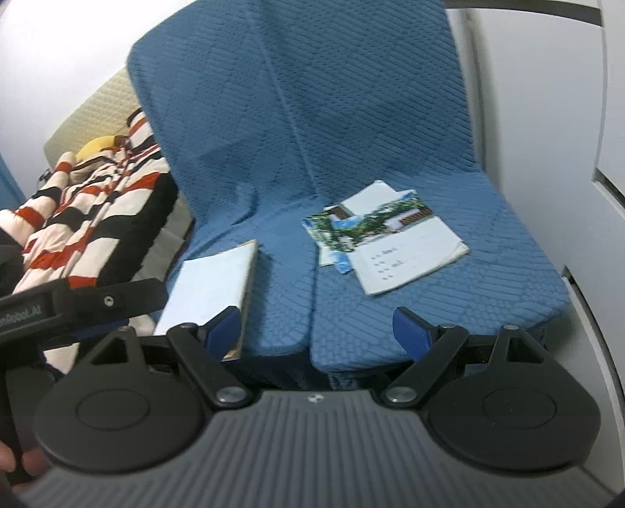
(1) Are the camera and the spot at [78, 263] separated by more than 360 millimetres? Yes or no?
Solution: Yes.
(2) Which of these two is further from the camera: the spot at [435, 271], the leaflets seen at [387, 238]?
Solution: The leaflets seen at [387, 238].
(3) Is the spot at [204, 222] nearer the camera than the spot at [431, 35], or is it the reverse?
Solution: The spot at [431, 35].
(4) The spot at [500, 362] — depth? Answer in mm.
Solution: About 61 millimetres.
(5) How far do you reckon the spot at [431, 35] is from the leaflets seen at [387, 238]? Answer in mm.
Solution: About 394 millimetres.
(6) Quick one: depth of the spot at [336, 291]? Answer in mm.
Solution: About 440 millimetres.
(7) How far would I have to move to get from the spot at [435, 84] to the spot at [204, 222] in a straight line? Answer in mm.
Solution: About 647 millimetres.
